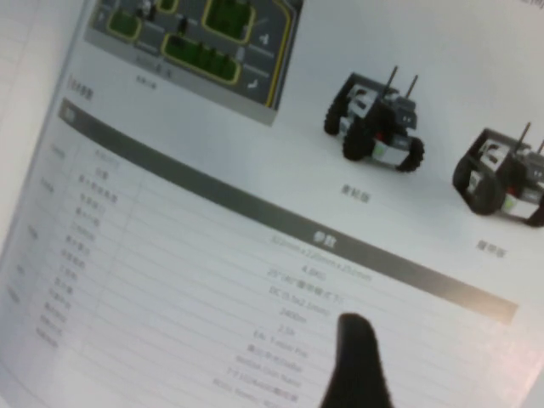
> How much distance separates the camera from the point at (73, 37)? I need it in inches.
Estimated at 7.7 in.
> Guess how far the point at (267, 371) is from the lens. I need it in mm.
I'd say 176 mm.
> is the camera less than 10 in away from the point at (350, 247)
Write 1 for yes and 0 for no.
1
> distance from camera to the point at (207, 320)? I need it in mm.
It's 176 mm away.
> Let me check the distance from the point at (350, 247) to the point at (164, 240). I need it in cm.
6.3 cm or so.
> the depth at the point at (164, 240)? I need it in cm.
Depth: 17.5 cm.
